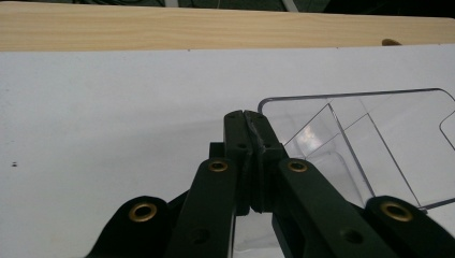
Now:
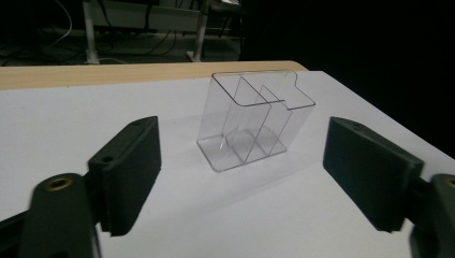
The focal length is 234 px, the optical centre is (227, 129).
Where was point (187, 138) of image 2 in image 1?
[344, 152]
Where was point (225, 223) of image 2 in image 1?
out of view
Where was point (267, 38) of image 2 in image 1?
out of view
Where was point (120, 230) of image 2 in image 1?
on the gripper
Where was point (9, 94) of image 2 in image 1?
[131, 56]
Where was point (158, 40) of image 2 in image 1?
out of view
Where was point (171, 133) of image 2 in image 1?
[325, 143]
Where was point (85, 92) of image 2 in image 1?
[214, 61]
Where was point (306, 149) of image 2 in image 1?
out of view
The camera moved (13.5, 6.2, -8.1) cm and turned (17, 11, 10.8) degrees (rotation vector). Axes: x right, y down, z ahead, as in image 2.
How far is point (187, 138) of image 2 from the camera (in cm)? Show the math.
Match in image 1: (344, 152)
Lens distortion: small
With the camera's turn undone = (344, 152) rotated by (-17, -11, -10.8) degrees = (306, 203)
Shift in x = 306 - 187 = 119 px
Pixels from centre = 306 - 227 = 79 px
Depth = (focal length × move right - pixels from centre × move ahead) / shift = (234 × 13.5 - 79 × (-8.1)) / 119 = (3159 - (-639.9)) / 119 = 3798.9 / 119 = 31.9 cm
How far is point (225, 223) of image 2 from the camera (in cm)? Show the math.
Match in image 1: out of view, so can't triangulate
Depth by eye ≈ 23.7 cm
